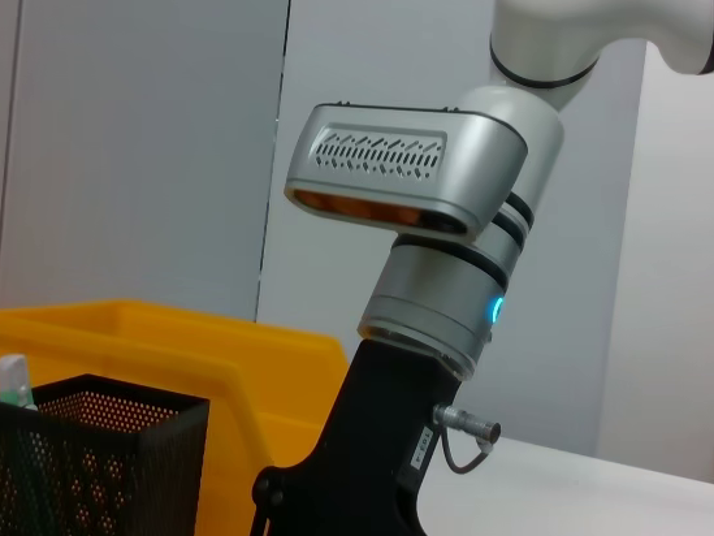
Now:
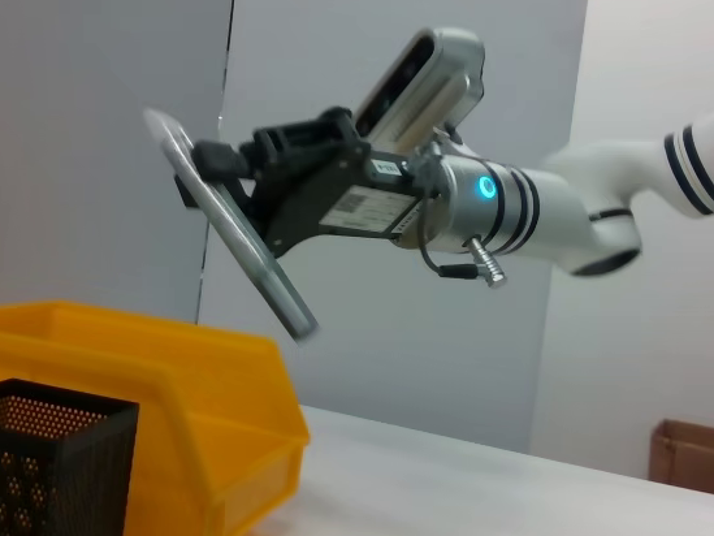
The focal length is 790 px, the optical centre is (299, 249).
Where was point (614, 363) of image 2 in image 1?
[679, 365]
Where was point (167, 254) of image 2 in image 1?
[226, 253]
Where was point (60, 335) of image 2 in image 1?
[126, 332]
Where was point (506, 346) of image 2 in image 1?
[571, 347]
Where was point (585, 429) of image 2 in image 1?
[649, 433]
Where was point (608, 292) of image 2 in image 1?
[672, 291]
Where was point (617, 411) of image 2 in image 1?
[682, 415]
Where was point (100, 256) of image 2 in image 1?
[163, 256]
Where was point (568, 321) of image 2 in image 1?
[631, 322]
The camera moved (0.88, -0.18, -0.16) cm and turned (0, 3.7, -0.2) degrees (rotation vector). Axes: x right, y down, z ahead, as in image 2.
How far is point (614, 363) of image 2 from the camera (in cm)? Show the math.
In image 1: (679, 365)
Lens distortion: small
Corrected for the turn = (679, 365) rotated by (0, -3.7, 0.2) degrees = (618, 363)
Disparity in x = 618 - 614 = 4 px, too small to triangulate
Depth by eye ≈ 263.1 cm
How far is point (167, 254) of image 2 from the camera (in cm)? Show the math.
In image 1: (226, 253)
Lens distortion: small
Corrected for the turn = (226, 253) rotated by (0, -3.7, 0.2) degrees = (174, 253)
Disparity in x = 174 - 167 = 7 px, too small to triangulate
Depth by eye ≈ 86.4 cm
